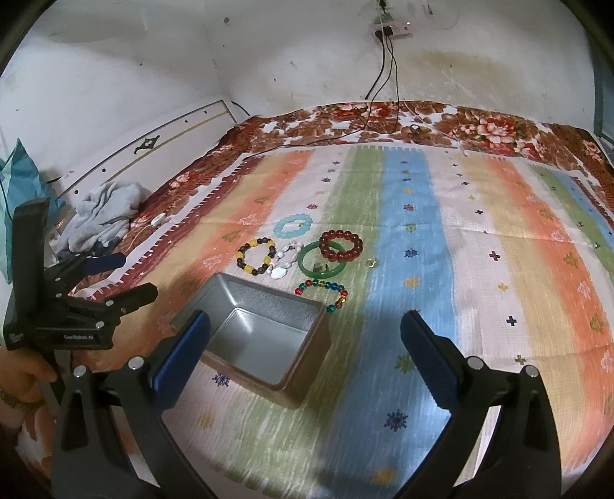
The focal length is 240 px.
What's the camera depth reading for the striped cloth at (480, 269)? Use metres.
0.269 metres
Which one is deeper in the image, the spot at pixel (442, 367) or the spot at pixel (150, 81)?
the spot at pixel (150, 81)
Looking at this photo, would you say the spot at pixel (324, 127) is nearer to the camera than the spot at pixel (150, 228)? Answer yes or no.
no
